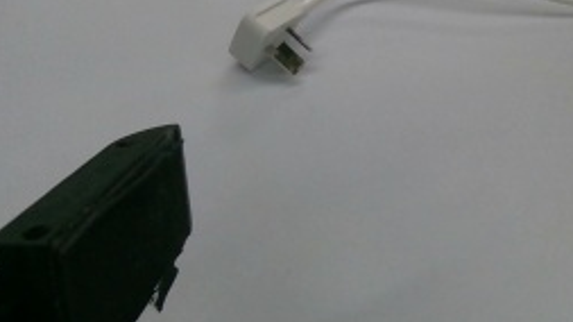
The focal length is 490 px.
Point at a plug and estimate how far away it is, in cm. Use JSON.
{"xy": [266, 28], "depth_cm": 25.3}
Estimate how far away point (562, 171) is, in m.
0.228
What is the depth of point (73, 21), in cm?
30.8
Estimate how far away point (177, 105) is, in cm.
25.2
